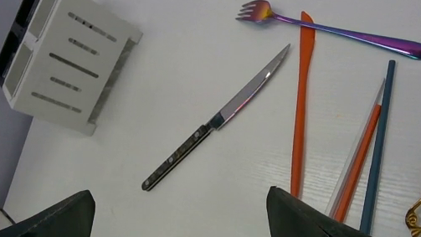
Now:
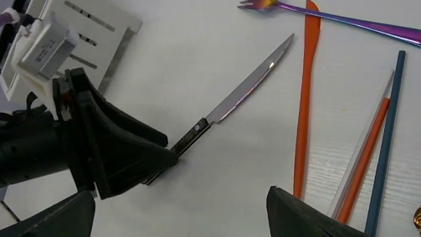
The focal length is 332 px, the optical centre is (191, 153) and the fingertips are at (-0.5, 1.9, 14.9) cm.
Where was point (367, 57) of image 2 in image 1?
[359, 66]
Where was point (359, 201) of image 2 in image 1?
[354, 203]
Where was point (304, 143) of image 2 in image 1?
[301, 148]
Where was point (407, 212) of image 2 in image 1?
[399, 213]
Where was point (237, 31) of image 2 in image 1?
[235, 42]
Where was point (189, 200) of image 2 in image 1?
[189, 205]
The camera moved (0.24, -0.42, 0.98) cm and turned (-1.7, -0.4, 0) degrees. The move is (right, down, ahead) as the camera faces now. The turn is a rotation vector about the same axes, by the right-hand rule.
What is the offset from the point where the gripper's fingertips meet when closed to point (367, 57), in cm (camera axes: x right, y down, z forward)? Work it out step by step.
Match in image 1: (359, 66)
Lens distortion: small
Corrected for the turn = (359, 66) rotated by (1.7, 0.4, 0) degrees = (363, 55)
Shift in x = 363 - 367 = -4 px, too small to triangulate
Estimated depth ~ 25.3 cm
Right of the camera = (x - centre x) * depth / focal length = (367 - 191) * 25.3 / 332 = 13.4 cm
Down from the camera = (y - centre y) * depth / focal length = (57 - 153) * 25.3 / 332 = -7.3 cm
From the fingertips = (right, down, depth) - fingertips = (13.4, -7.3, 25.3) - (-0.5, 1.9, 14.9) = (13.9, -9.2, 10.4) cm
Between the fingers? no
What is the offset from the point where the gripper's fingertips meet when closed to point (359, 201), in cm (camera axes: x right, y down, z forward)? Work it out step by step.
Match in image 1: (354, 203)
Lens distortion: small
Corrected for the turn = (354, 203) rotated by (1.7, 0.4, 0) degrees = (356, 193)
Shift in y = 193 - 201 = -8 px, too small to triangulate
Estimated depth ~ 23.4 cm
Right of the camera = (x - centre x) * depth / focal length = (359 - 191) * 23.4 / 332 = 11.8 cm
Down from the camera = (y - centre y) * depth / focal length = (201 - 153) * 23.4 / 332 = 3.4 cm
From the fingertips = (right, down, depth) - fingertips = (11.8, 3.4, 23.4) - (-0.5, 1.9, 14.9) = (12.3, 1.5, 8.5) cm
Between the fingers? no
